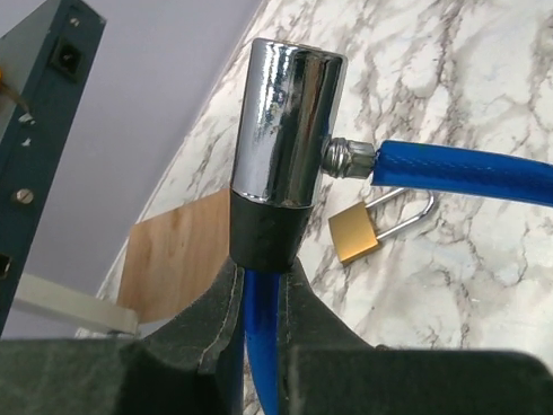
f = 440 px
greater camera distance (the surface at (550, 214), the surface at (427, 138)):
the surface at (427, 138)
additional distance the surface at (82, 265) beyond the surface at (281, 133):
605 mm
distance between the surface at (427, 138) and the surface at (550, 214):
150 mm
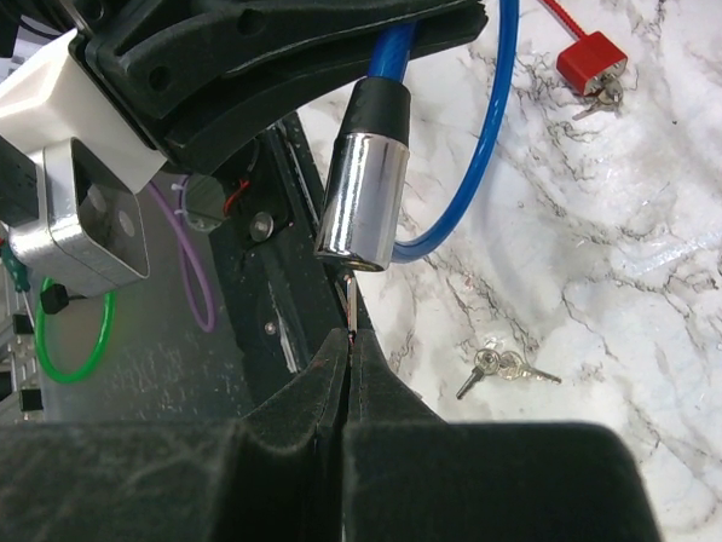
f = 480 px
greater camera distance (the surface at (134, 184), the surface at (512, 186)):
the surface at (512, 186)
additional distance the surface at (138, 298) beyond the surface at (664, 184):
283 mm
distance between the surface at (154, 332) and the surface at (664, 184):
520 mm
